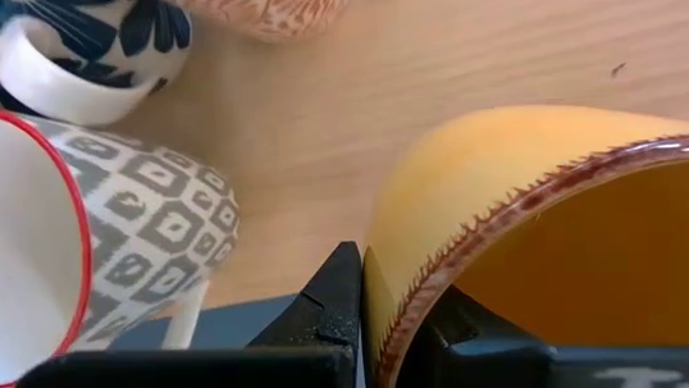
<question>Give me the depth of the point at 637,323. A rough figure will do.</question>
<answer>115 millimetres</answer>
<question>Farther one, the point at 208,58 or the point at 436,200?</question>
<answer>The point at 208,58</answer>
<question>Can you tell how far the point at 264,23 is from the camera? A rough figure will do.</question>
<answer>159 millimetres</answer>
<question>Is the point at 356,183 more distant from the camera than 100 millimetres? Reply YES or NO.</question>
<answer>YES</answer>
